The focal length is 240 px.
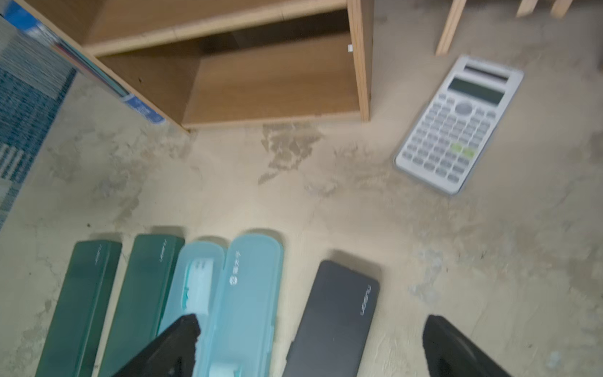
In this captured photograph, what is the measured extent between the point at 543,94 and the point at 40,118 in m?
1.010

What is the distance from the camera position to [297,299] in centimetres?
29.8

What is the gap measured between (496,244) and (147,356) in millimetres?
314

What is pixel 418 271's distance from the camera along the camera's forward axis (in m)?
0.268

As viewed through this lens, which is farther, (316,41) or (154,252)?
(316,41)

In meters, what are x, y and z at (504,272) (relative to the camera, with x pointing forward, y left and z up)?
(0.243, -0.211, -0.081)

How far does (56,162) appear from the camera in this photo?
0.545 metres

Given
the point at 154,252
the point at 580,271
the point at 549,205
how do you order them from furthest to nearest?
the point at 154,252, the point at 549,205, the point at 580,271

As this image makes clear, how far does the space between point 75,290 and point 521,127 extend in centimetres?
64.4

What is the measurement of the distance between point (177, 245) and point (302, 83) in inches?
11.57

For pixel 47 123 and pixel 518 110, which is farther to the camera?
pixel 47 123

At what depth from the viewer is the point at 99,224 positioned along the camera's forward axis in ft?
1.452

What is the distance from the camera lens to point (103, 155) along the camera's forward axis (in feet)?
1.661

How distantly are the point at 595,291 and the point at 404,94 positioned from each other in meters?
0.282

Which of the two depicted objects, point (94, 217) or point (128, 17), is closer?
point (128, 17)

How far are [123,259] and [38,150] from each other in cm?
47.9

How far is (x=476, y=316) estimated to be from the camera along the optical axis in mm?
238

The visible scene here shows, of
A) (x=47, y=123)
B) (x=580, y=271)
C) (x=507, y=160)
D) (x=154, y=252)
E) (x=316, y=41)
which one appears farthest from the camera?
(x=47, y=123)

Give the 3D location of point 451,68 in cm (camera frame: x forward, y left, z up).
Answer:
(33.4, -20.9, 15.6)

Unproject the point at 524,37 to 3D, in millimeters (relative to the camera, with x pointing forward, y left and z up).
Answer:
(320, -301, 189)

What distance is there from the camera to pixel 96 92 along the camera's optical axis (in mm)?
601

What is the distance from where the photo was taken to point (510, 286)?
23.8 centimetres

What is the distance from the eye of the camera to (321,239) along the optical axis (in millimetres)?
313
